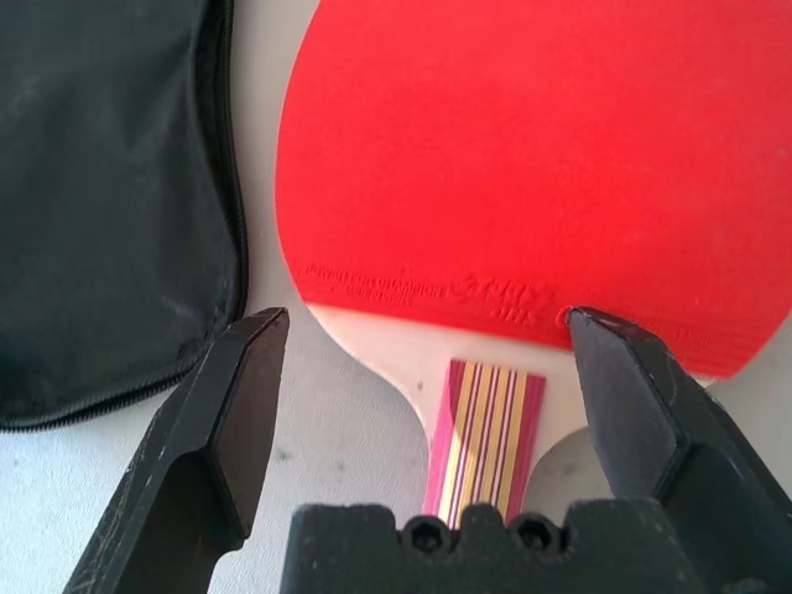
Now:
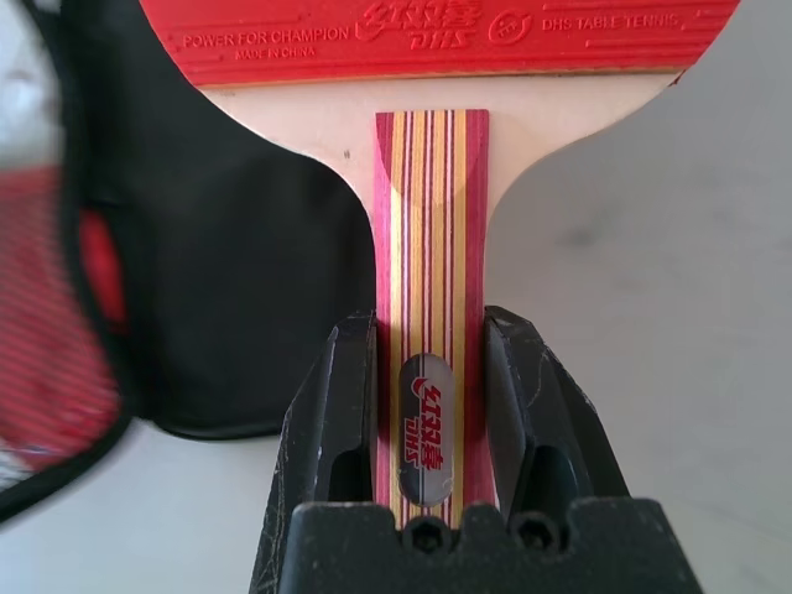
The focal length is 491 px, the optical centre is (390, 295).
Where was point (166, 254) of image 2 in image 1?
out of view
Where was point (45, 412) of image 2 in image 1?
out of view
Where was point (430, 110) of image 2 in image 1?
moved
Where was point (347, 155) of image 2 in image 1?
moved
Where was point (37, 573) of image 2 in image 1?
out of view
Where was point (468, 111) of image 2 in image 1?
moved
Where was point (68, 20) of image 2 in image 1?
out of view
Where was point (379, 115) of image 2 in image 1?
moved
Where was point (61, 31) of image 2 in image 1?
out of view
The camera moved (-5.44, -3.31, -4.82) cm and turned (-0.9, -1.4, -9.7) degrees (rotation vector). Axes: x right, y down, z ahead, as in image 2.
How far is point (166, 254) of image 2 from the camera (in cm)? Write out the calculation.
Same point in image 1: out of view, so can't triangulate
Depth ≈ 22.6 cm
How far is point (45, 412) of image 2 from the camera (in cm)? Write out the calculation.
Same point in image 1: out of view, so can't triangulate
Depth ≈ 19.7 cm
